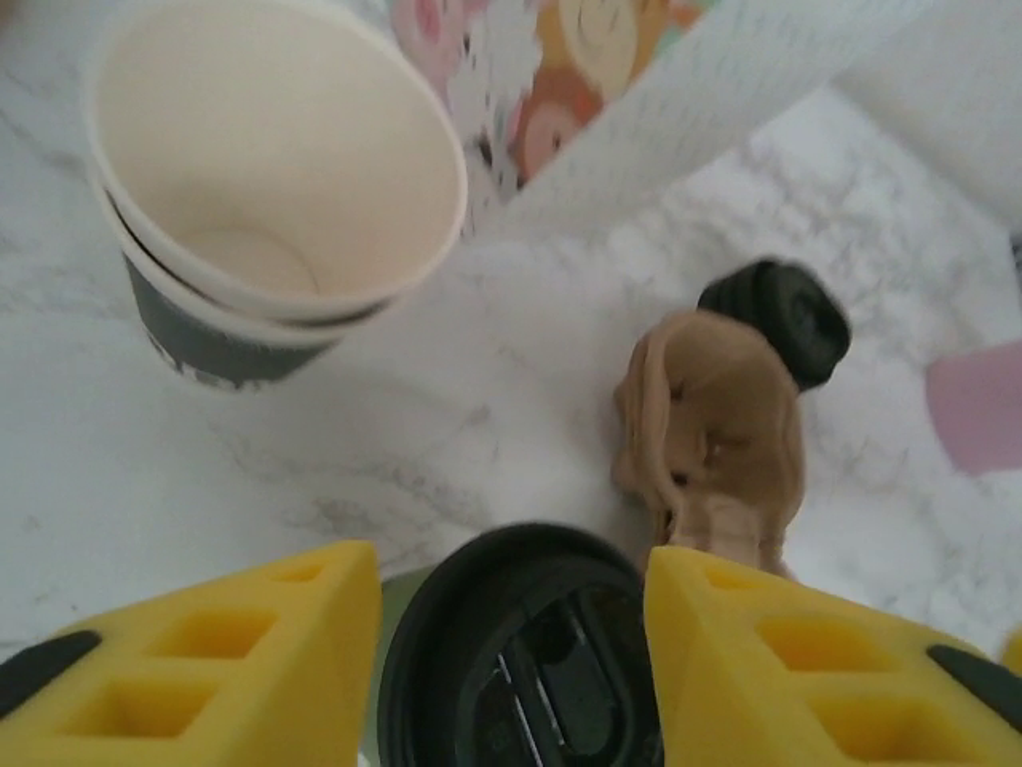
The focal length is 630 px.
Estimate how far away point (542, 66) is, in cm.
25.0
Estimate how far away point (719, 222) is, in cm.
44.2
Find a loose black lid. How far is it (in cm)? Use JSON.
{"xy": [778, 320], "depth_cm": 35.9}
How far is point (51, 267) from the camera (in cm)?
22.5
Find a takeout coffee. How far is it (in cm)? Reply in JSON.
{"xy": [519, 663], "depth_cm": 14.5}
